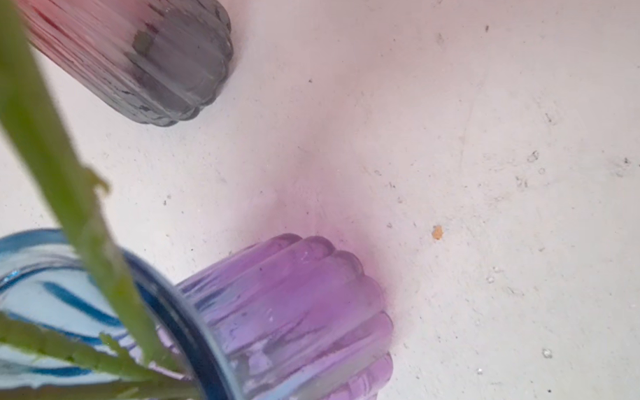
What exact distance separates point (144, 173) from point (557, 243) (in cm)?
26.6

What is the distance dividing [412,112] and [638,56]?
11.4 cm

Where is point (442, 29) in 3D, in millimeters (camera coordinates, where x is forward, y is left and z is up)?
(297, -72, 98)

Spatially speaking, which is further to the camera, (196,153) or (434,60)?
(196,153)

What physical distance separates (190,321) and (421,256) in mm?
210

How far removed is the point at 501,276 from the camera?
0.281 metres

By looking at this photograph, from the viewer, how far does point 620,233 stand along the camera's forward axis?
271 mm

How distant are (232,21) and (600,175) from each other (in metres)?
0.242

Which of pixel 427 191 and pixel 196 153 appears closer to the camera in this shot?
pixel 427 191

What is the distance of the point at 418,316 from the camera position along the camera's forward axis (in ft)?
0.947

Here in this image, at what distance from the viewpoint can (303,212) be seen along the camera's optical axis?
308 mm

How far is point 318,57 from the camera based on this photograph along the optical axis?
0.314m

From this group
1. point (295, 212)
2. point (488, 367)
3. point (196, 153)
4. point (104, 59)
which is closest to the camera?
point (104, 59)

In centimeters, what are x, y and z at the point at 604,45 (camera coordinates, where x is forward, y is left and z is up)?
(27.9, -14.9, 7.9)

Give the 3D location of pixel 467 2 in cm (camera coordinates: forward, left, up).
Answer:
(29.6, -8.6, 11.2)

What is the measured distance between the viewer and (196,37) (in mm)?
272

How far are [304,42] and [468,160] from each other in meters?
0.126

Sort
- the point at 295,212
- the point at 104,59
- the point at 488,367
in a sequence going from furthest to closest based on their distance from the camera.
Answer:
the point at 295,212, the point at 488,367, the point at 104,59

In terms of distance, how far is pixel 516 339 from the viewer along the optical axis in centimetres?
27.8

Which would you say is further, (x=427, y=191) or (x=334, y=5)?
(x=334, y=5)

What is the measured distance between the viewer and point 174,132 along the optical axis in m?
0.336

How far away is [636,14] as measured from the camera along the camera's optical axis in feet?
0.908

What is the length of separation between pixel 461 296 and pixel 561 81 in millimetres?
124
